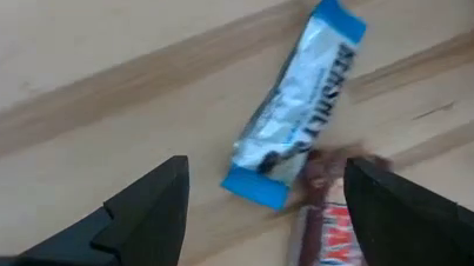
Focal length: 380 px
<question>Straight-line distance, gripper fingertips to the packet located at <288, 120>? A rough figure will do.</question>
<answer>around 5 cm</answer>
